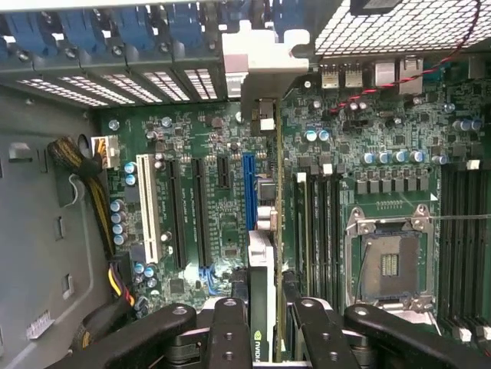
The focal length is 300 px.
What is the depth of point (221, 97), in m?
0.22
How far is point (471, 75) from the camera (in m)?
0.22
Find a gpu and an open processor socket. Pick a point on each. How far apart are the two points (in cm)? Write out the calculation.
Gpu: at (260, 296), depth ≈ 13.0 cm
Open processor socket: at (392, 260), depth ≈ 25.8 cm
Gap across the image ≈ 12.1 cm
Depth gap = 25.8 − 13.0 = 12.8 cm
Straight-line distance = √(gap across the image² + depth gap²) = √(12.1² + 12.8²) = 17.6 cm
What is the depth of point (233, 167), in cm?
24.6
